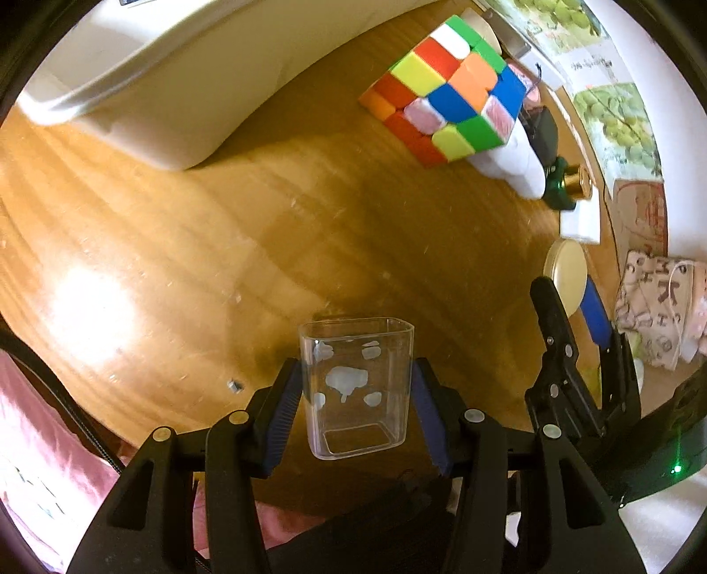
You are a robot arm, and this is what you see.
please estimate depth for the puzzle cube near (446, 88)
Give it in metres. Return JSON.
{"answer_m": 0.074}
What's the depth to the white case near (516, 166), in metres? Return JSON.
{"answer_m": 0.129}
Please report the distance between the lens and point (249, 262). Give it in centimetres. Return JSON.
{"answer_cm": 10.5}
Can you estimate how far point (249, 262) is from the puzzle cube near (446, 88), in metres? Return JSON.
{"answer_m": 0.104}
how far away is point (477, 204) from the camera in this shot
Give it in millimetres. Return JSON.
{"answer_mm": 142}
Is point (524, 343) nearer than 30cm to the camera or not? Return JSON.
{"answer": true}
